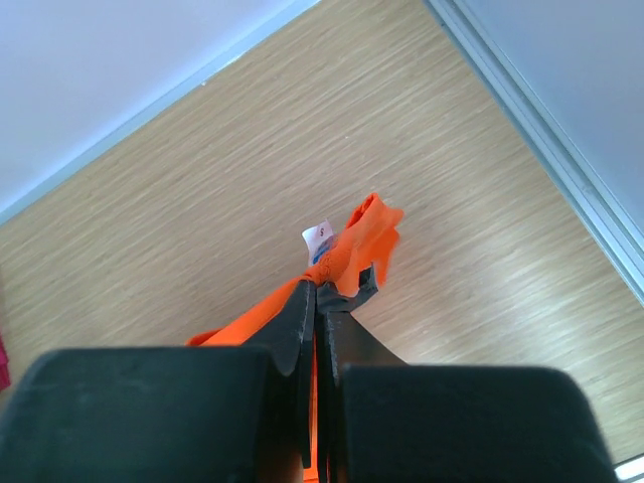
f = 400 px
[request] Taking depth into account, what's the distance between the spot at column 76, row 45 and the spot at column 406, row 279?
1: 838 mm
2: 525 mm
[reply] 2: 525 mm
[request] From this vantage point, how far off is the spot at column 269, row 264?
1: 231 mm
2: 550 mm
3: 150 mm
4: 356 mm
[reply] 2: 550 mm
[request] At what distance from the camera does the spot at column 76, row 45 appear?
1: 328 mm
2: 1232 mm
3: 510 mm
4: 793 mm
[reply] 3: 510 mm
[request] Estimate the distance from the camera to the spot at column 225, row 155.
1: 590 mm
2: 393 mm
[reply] 1: 590 mm
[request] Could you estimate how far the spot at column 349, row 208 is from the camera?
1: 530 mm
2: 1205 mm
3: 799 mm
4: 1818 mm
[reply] 1: 530 mm
